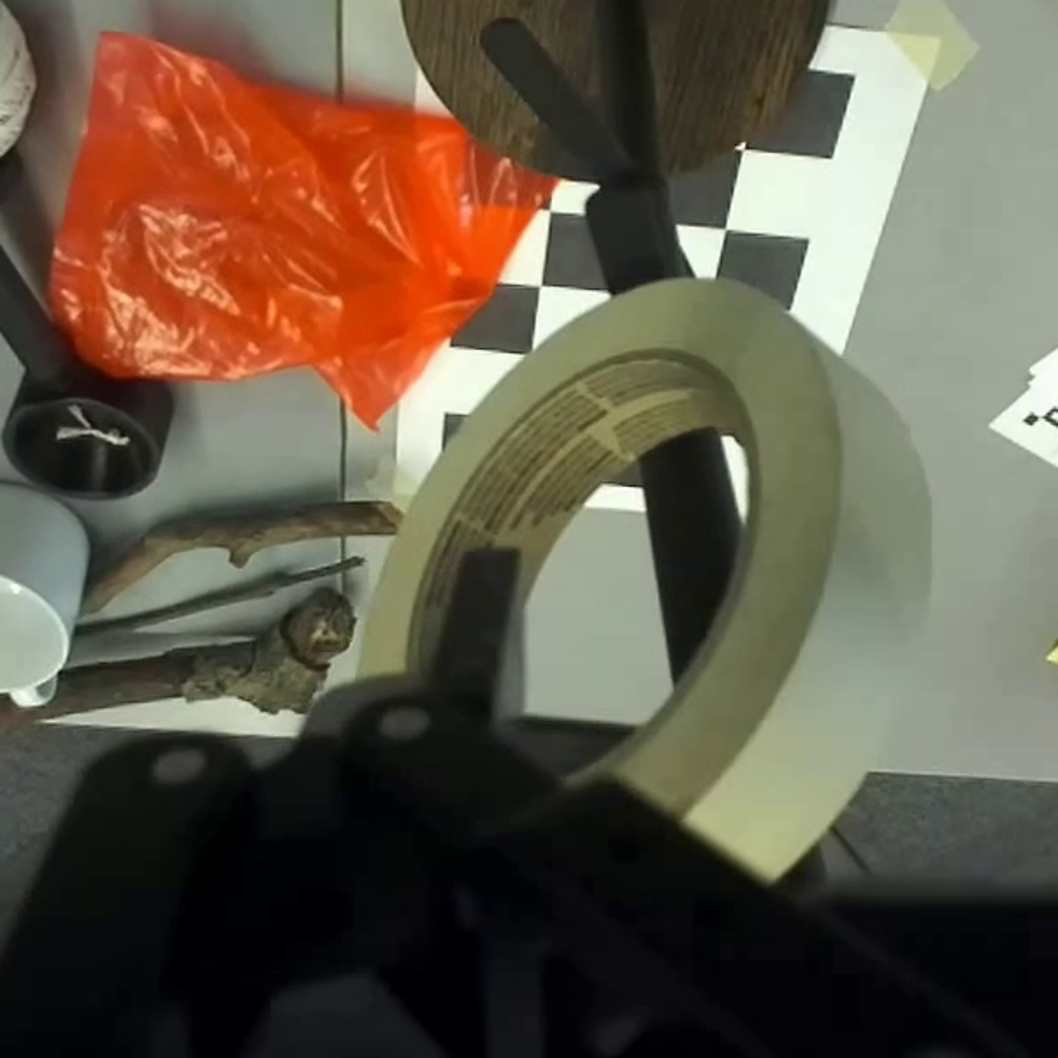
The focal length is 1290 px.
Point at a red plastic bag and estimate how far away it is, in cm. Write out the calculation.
Position in the image: (292, 225)
Edges: (68, 189), (482, 302)
Span in pixels = sqrt((482 - 68)^2 + (302 - 189)^2) = 429 px
Real span: about 18.3 cm
Distance from the camera = focal length * real span / span in pixels = 1290 * 18.3 / 429 = 55.0 cm
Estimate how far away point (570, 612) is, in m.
0.76
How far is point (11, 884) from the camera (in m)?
2.19
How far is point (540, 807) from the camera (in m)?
0.10
